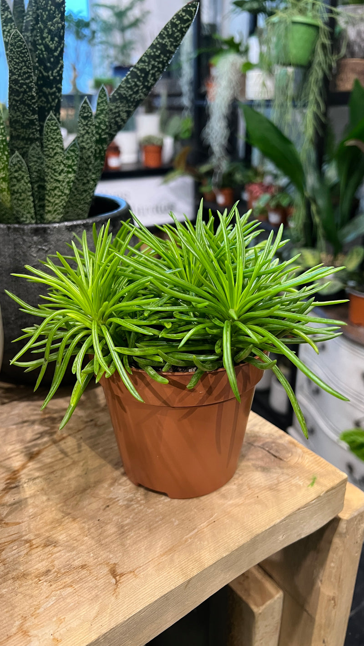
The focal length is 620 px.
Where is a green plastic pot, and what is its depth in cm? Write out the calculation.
Location: (296, 41)
Opposite edges: (285, 64), (308, 17)
Span in pixels = √((308 − 285)² + (64 − 17)²) = 52 px
Actual span ≈ 12.3 cm
Depth = focal length × actual span ÷ span in pixels = 620 × 12.3 ÷ 52 = 146.7 cm
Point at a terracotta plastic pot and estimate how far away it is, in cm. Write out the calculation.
Location: (181, 429)
Opposite edges: (118, 441), (248, 415)
Span in pixels = √((248 − 118)² + (441 − 415)²) = 133 px
Actual span ≈ 10.3 cm
Depth = focal length × actual span ÷ span in pixels = 620 × 10.3 ÷ 133 = 48.0 cm
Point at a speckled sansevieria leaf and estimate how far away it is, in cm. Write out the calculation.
Location: (22, 97)
Opposite edges: (15, 29), (26, 157)
Span in pixels = √((26 − 15)² + (157 − 29)²) = 128 px
Actual span ≈ 11.7 cm
Depth = focal length × actual span ÷ span in pixels = 620 × 11.7 ÷ 128 = 56.7 cm
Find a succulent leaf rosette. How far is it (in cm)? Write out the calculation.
Location: (174, 305)
Opposite edges: (22, 307), (314, 297)
Span in pixels = √((314 − 22)² + (307 − 297)²) = 292 px
Actual span ≈ 21.8 cm
Depth = focal length × actual span ÷ span in pixels = 620 × 21.8 ÷ 292 = 46.3 cm
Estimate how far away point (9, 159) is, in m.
0.565
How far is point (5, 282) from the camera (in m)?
0.593
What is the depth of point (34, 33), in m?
0.572
